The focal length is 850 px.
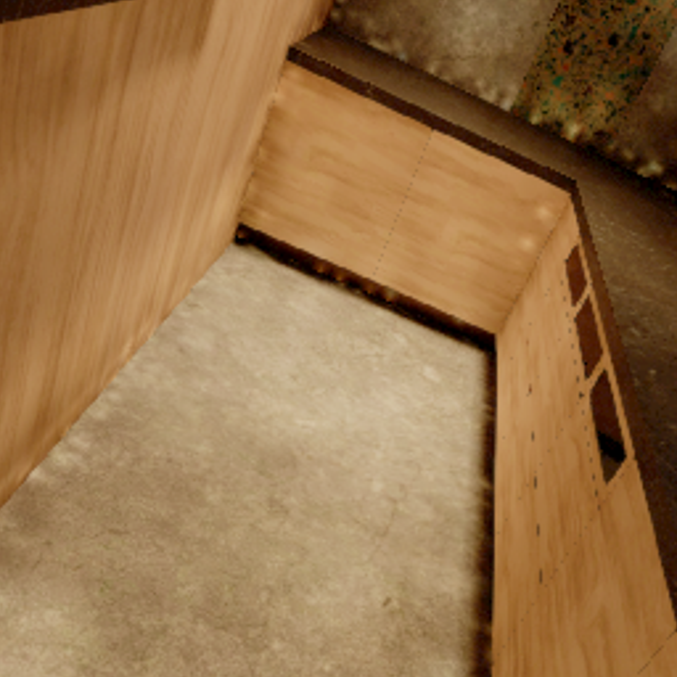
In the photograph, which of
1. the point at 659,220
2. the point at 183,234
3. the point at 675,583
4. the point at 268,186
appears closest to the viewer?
the point at 675,583

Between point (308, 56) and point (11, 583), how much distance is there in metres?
2.31

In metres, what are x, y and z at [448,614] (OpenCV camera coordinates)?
(0.29, 0.74, 2.14)

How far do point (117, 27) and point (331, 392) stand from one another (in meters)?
1.52

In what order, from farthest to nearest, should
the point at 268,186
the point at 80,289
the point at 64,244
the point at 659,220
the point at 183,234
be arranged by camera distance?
the point at 268,186, the point at 659,220, the point at 183,234, the point at 80,289, the point at 64,244

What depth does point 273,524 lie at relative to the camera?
87.6 inches

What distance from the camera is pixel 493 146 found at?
134 inches

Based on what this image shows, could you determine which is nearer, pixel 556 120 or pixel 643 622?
pixel 643 622

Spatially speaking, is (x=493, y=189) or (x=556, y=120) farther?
(x=556, y=120)

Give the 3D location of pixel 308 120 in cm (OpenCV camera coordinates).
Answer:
(-10, -80, 350)

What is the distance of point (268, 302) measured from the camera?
339cm

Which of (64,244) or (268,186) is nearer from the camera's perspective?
(64,244)

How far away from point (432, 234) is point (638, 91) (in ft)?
4.12

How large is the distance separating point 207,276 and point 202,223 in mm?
411

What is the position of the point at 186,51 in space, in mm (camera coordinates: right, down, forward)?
(-340, -631, 2145)

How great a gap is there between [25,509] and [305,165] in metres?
2.01

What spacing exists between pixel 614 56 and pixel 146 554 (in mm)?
3133

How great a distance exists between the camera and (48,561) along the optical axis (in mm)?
1852

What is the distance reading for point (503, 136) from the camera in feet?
11.7

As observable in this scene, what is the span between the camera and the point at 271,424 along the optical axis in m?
2.65

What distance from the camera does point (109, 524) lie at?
79.4 inches

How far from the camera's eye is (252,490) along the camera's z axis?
2323 millimetres

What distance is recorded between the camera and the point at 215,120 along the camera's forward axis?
2670 millimetres
